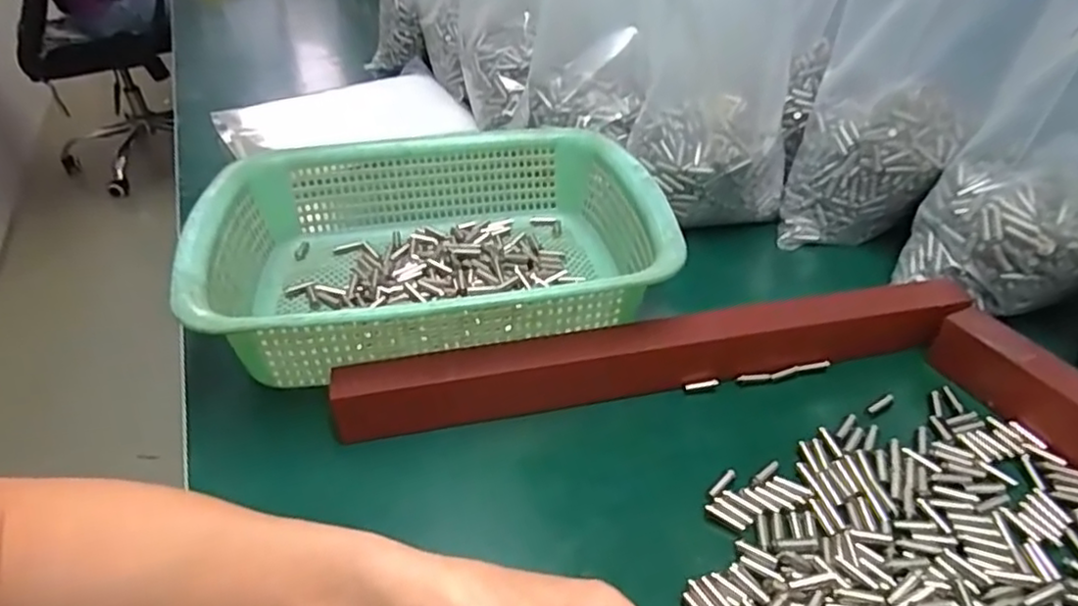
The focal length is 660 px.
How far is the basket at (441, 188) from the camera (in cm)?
46.1
